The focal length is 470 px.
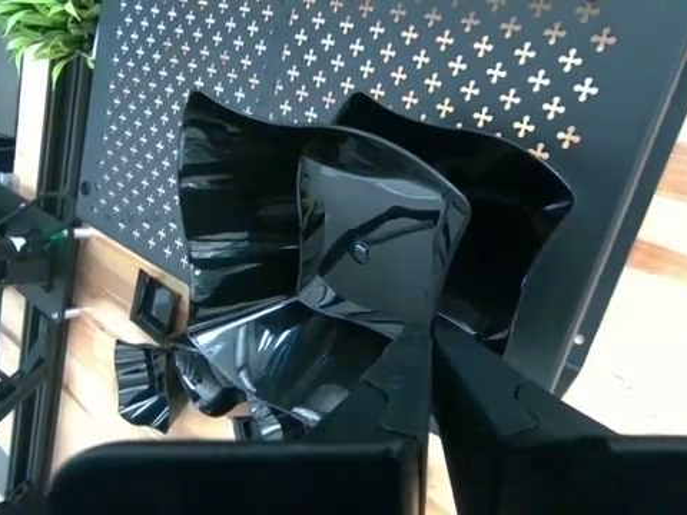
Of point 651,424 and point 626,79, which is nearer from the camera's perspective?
point 626,79

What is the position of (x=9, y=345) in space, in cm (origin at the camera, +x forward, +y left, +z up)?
(70.8, 47.4, -12.6)

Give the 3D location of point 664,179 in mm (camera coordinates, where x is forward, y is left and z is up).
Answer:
(241, -179, 44)

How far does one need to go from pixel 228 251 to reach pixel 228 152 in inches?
1.29

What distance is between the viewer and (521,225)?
0.128 metres

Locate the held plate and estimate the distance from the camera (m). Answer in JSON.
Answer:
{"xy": [352, 272], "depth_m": 0.142}

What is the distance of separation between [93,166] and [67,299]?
36.2cm

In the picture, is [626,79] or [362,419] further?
[626,79]

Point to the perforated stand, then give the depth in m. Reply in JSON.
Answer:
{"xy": [397, 86], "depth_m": 0.186}

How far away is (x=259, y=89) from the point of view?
0.228 meters

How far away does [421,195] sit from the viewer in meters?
0.124

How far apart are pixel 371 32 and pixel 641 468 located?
19.1cm

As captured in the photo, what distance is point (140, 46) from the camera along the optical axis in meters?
0.281

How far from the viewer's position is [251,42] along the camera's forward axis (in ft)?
0.756

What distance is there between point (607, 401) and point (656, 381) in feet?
0.099

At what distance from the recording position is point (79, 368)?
0.635m

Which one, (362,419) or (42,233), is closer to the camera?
(362,419)

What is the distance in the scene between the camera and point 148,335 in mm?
535

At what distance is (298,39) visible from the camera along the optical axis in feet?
0.700
